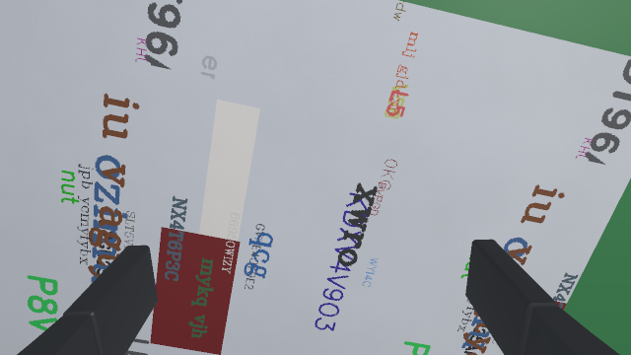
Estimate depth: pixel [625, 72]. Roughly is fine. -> 14 cm
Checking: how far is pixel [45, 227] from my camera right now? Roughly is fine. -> 16 cm
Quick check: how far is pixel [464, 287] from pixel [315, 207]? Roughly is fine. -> 8 cm
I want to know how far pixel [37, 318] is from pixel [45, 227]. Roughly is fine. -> 5 cm
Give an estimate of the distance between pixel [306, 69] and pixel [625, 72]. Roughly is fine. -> 12 cm
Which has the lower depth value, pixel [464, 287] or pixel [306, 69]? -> pixel [306, 69]
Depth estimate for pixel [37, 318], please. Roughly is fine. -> 18 cm
